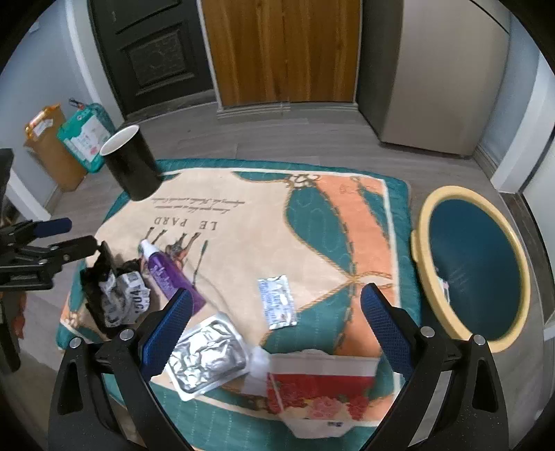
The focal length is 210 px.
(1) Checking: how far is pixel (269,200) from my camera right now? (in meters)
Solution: It's roughly 0.30 m from the lens.
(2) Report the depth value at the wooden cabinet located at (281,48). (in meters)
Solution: Looks like 0.60 m.
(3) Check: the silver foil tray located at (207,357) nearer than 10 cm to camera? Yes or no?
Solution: No
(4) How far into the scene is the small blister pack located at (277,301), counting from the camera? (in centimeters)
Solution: 21 cm.
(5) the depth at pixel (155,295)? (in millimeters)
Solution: Somewhere near 227 mm.
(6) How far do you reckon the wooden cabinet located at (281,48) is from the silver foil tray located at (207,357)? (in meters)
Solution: My estimate is 0.92 m.
